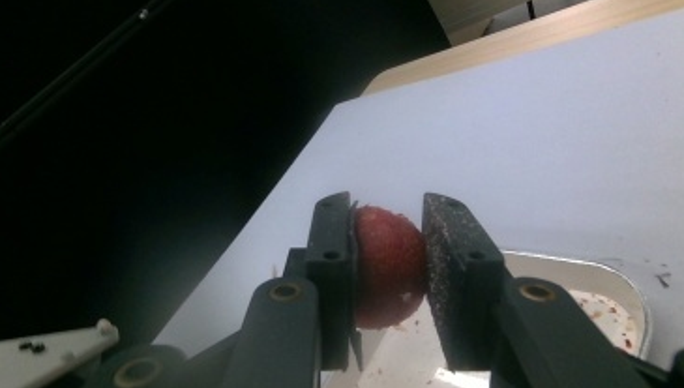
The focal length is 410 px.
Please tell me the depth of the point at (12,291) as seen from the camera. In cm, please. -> 93.6
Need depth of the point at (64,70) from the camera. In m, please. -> 1.025
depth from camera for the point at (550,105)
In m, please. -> 0.310
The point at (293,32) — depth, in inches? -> 50.1
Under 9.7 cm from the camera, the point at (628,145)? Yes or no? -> no
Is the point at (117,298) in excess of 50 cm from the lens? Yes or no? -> yes
